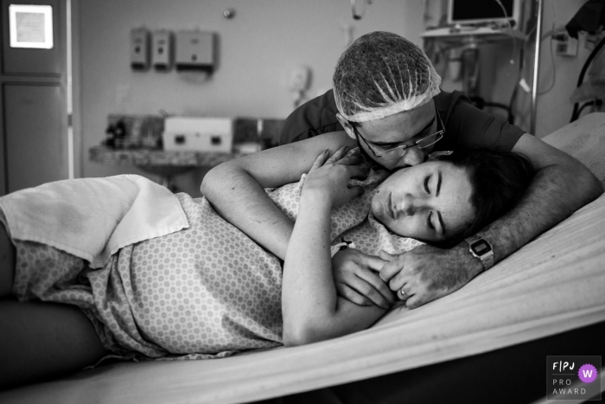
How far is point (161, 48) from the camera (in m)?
3.957
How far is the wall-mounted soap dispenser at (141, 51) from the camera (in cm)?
395.1
